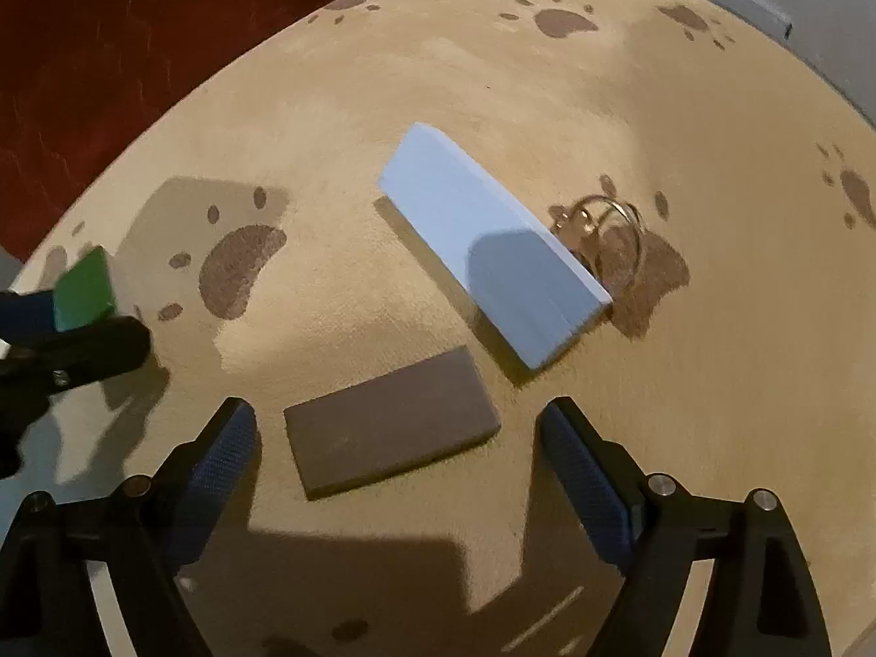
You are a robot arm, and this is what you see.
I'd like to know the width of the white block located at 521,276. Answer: 3.1 centimeters.
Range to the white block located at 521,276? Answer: 11.3 centimeters.
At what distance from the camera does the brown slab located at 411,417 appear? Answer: 10.9 centimeters.
